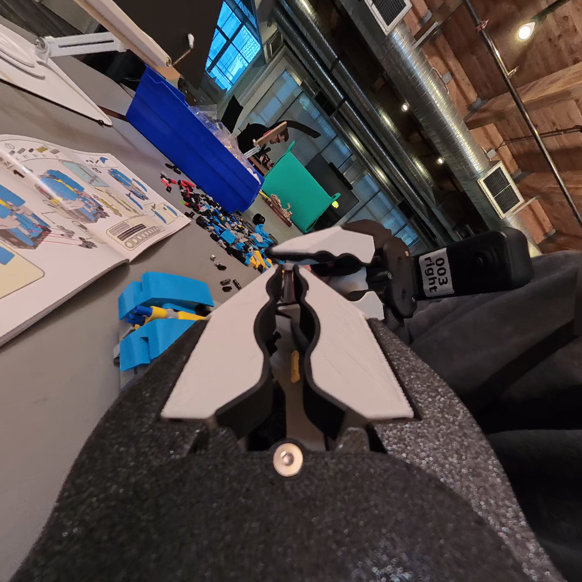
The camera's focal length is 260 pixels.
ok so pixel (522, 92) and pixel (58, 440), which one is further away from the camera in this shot Pixel (522, 92).
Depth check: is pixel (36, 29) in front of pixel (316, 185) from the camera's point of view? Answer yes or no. No.
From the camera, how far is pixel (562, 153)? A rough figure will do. ~3.2 metres.
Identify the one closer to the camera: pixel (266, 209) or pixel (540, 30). Pixel (266, 209).
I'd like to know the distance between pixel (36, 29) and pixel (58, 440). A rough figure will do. ~4.2 metres.
